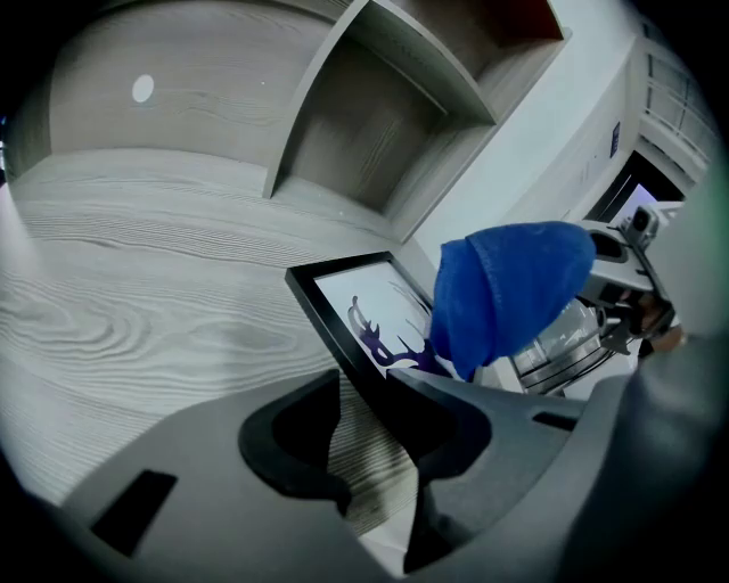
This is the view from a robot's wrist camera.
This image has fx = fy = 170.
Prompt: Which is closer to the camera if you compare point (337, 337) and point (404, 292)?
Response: point (337, 337)

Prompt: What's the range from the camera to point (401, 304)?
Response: approx. 7.2 inches

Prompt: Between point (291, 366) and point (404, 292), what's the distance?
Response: approx. 5.8 inches

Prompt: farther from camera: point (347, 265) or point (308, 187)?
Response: point (308, 187)

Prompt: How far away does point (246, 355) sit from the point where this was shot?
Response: approx. 3.4 inches

